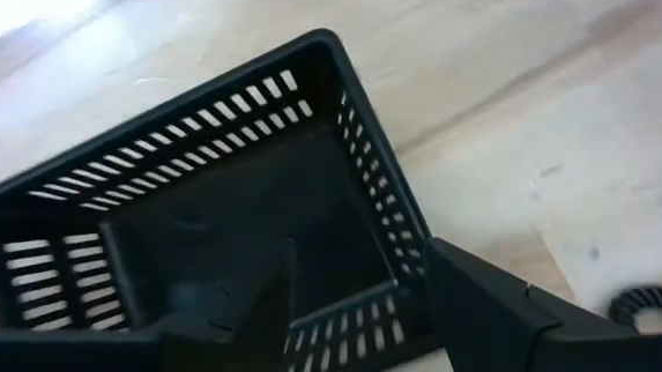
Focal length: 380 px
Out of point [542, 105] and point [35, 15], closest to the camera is point [542, 105].
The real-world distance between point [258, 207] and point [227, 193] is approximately 1.7 cm.
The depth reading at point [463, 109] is 17.1 cm.
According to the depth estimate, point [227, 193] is 18.1 cm from the camera.
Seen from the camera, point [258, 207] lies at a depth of 17.9 cm.
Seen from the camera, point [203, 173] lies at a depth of 18.1 cm.
